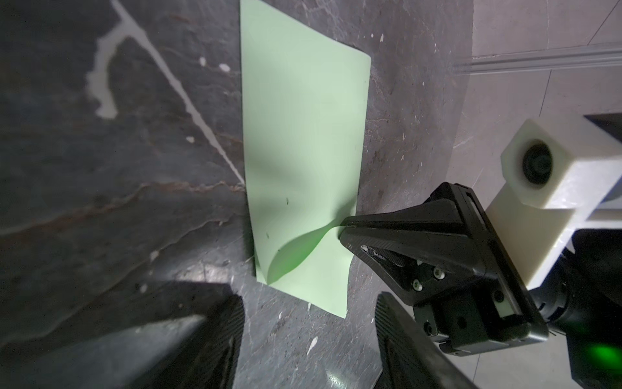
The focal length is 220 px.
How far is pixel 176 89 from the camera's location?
0.063 meters

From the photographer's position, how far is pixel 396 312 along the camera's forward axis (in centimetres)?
7.7

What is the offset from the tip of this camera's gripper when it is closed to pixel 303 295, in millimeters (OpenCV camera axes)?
(-4, 15, 44)

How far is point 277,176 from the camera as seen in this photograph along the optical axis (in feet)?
0.330

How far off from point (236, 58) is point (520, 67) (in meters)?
0.853

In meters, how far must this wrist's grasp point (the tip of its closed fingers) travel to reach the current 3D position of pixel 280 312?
0.038

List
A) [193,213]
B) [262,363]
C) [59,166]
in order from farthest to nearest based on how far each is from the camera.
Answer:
[262,363] > [193,213] > [59,166]

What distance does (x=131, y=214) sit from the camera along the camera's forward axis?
60 millimetres

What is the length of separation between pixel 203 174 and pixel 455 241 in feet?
0.453

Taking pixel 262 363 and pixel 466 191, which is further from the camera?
pixel 466 191

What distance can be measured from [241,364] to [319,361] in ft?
0.325

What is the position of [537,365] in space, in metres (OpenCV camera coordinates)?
(0.580, 0.432, 0.554)

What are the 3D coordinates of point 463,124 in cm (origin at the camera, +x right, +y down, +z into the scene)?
(48.3, -17.4, 68.4)

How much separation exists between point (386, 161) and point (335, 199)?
94 mm

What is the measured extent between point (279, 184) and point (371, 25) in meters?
0.117

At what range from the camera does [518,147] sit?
0.116 metres

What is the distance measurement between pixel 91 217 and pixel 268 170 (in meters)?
0.057

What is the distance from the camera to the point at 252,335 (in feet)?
0.357

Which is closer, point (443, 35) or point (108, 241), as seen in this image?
point (108, 241)

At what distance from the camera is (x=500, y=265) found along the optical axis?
130 millimetres

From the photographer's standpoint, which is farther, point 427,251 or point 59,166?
point 427,251

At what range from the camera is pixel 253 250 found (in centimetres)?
9.8

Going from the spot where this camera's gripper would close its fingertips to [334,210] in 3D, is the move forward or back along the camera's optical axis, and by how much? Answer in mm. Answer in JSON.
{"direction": "forward", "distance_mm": 54}

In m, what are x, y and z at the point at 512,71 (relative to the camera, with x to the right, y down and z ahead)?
(0.578, -0.301, 0.619)

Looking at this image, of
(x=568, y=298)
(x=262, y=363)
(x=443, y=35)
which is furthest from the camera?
(x=443, y=35)

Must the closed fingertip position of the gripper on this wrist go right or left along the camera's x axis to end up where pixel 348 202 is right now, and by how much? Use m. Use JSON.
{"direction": "right", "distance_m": 0.029}

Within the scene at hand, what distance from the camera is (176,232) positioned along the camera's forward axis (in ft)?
0.231
